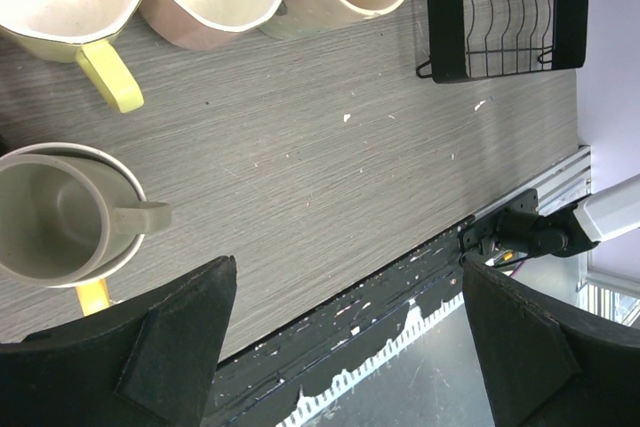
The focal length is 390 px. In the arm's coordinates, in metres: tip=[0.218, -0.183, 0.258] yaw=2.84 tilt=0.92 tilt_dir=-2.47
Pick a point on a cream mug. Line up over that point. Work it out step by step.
Cream mug: pixel (44, 22)
Going straight down, the gripper lands at: (191, 203)
Offset right in the picture: about -0.091 m
Offset up in the picture: about 0.130 m
Picture right, in the arm's axes = (cos(yaw), sin(yaw)) = (cos(2.84), sin(2.84)) = (-0.955, 0.297)
Picture up, in the arm's axes = (-sin(yaw), cos(yaw)) = (-0.297, -0.955)
Move = offset right * picture right + offset up * picture up = -0.091 * (-0.955, 0.297) + 0.130 * (-0.297, -0.955) = (0.048, -0.151) m
Goal = tip + move = (0.218, -0.183) + (0.048, -0.151) = (0.266, -0.334) m
Distance to move = sqrt(0.048^2 + (-0.151)^2) = 0.158 m
Lined up before the move (within 0.02 m)? 0.158 >= 0.02, so no
